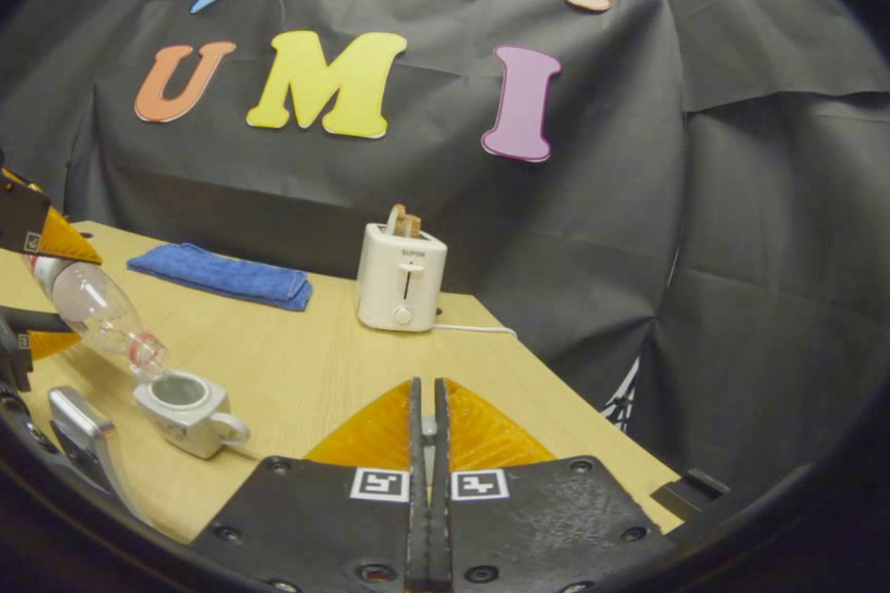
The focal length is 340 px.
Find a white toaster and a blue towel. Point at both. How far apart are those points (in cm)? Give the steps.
White toaster: at (399, 275), depth ≈ 53.2 cm
Blue towel: at (237, 278), depth ≈ 56.1 cm
Offset in the image plane ≈ 30.1 cm
Depth offset = 56.1 − 53.2 = 2.9 cm
Straight-line distance = √(offset in the image plane² + depth offset²) = √(30.1² + 2.9²) = 30.2 cm
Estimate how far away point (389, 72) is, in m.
0.659
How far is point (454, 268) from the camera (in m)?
0.772
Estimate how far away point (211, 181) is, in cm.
69.2
